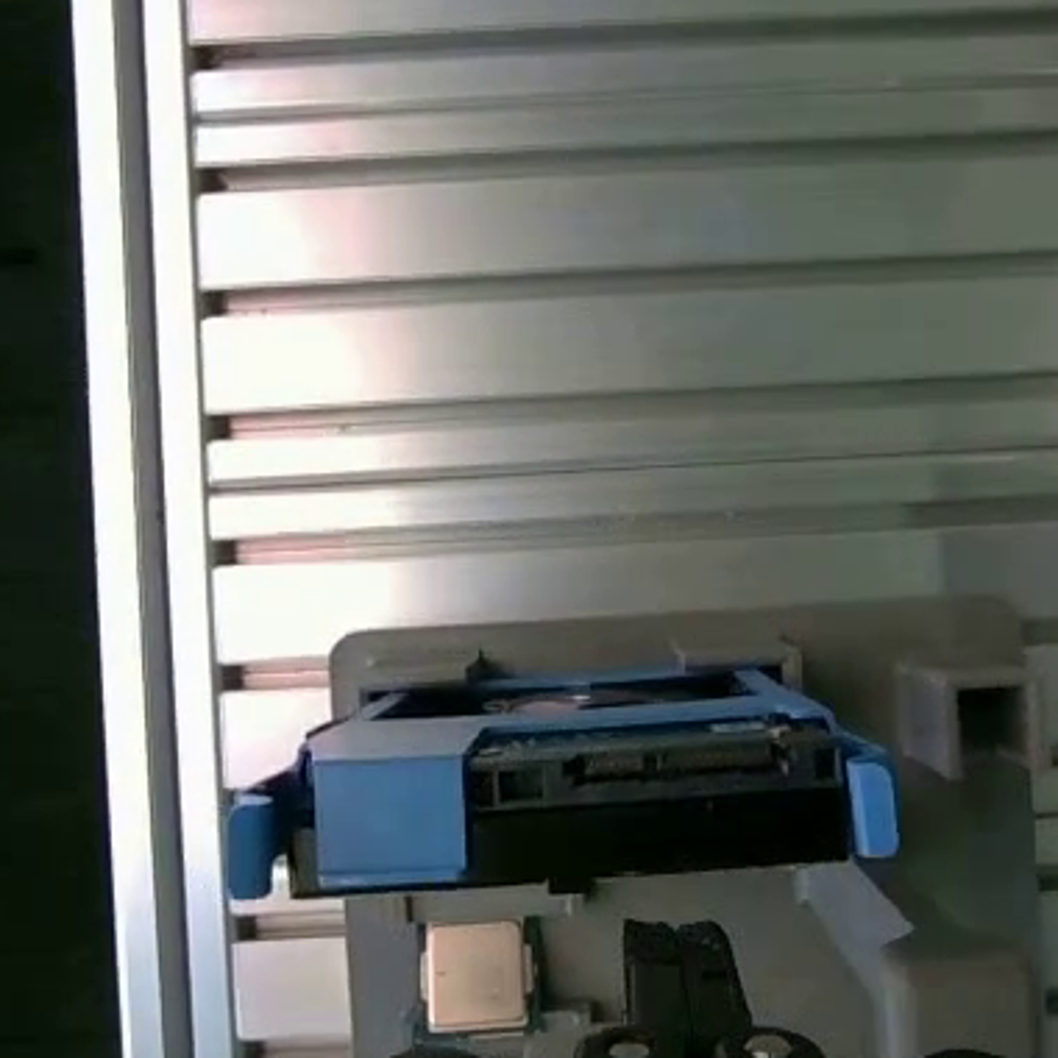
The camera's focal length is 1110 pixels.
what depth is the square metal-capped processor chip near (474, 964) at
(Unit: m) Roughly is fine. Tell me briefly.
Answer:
The distance from the camera to the square metal-capped processor chip near (474, 964) is 0.33 meters.
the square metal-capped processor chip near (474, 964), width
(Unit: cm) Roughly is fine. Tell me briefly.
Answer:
The physical width of the square metal-capped processor chip near (474, 964) comes out to 3 centimeters.
